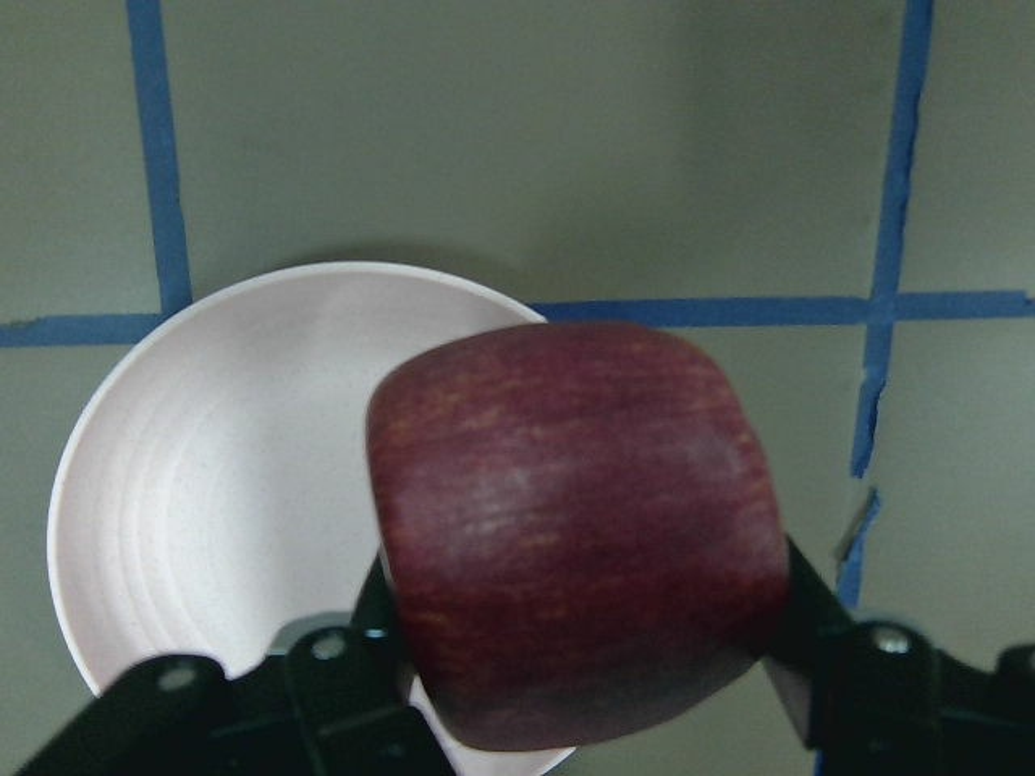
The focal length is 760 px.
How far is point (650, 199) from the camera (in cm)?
24.9
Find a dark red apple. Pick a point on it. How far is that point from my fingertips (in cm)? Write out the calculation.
Where the fingertips would meet: at (585, 568), depth ≈ 15.9 cm
Dark red apple: at (584, 537), depth ≈ 11.6 cm
Ahead = object depth - fingertip depth = 11.6 - 15.9 = -4.3 cm
Right of the fingertips ≈ -0.3 cm
Down from the fingertips ≈ -1.5 cm
Total distance = √(ahead² + right² + down²) = √((-4.3)² + (-0.3)² + (-1.5)²) = 4.6 cm
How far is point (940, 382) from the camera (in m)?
0.275
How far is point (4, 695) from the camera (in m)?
0.272
